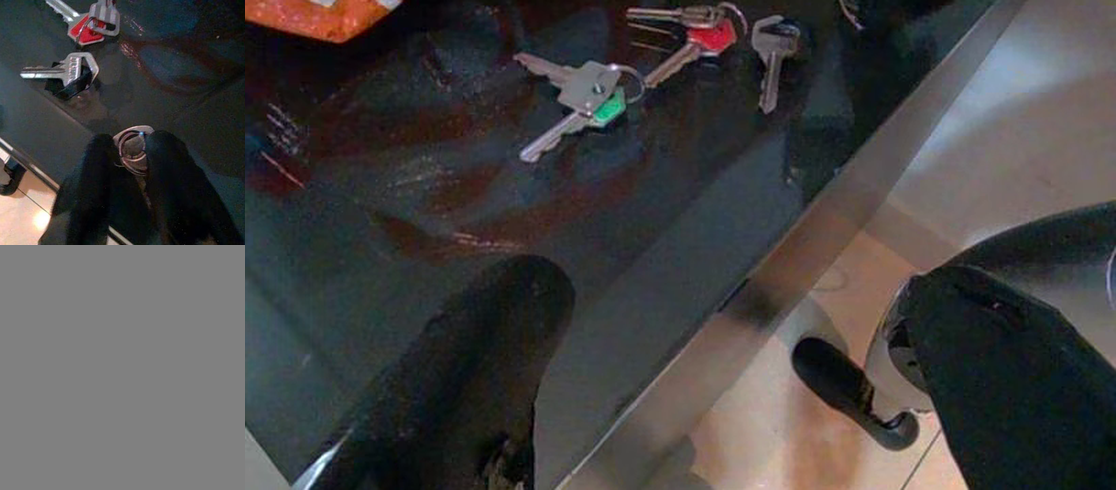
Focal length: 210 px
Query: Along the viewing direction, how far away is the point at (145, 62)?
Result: Around 120 millimeters
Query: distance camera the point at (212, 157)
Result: Around 109 millimeters
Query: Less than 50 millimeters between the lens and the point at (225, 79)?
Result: No
